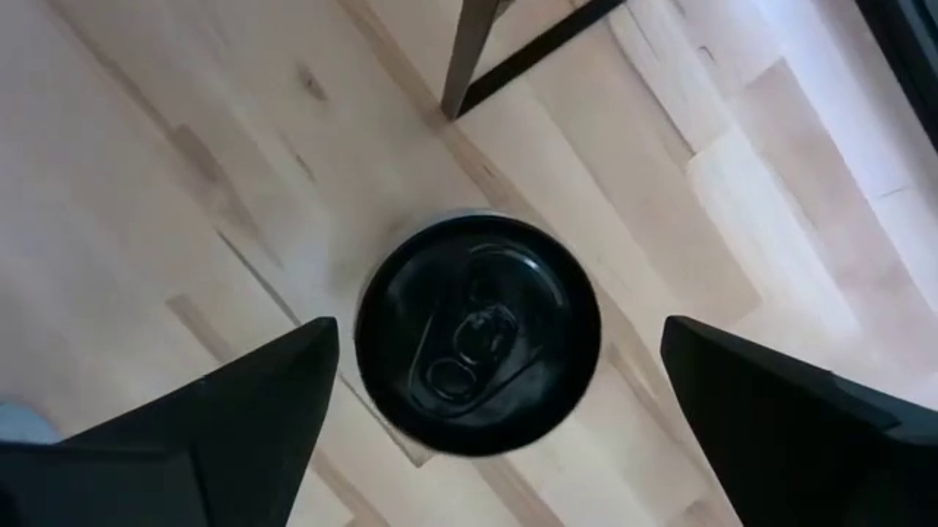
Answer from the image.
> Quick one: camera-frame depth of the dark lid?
0.104 m
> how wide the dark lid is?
0.053 m
